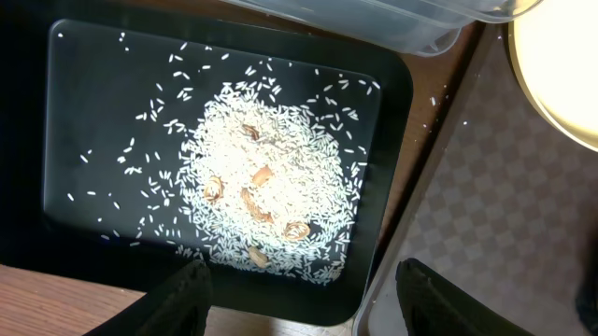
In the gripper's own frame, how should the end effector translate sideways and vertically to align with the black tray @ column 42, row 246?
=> You'd move 20.4 cm to the left and 8.8 cm down.
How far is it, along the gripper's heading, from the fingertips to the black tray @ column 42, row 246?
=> Around 11.4 cm forward.
